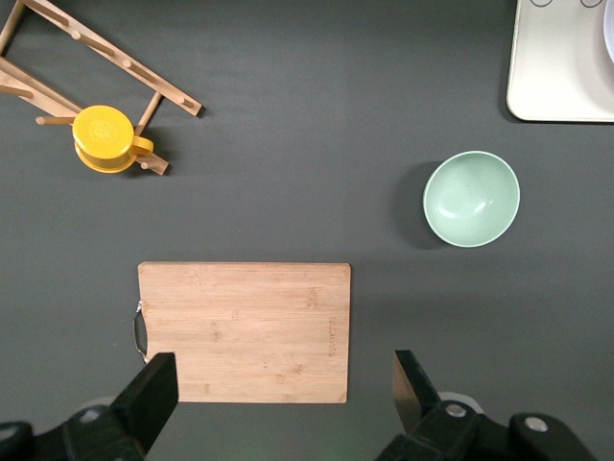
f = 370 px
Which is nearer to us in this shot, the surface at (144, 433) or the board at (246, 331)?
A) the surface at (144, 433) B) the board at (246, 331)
A
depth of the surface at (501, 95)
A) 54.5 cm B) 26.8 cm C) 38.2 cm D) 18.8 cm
A
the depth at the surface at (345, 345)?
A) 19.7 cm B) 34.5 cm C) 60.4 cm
C
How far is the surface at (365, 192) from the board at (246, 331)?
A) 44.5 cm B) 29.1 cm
B
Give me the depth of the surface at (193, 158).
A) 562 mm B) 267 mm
A
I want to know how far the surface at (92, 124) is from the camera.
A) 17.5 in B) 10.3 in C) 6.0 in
A
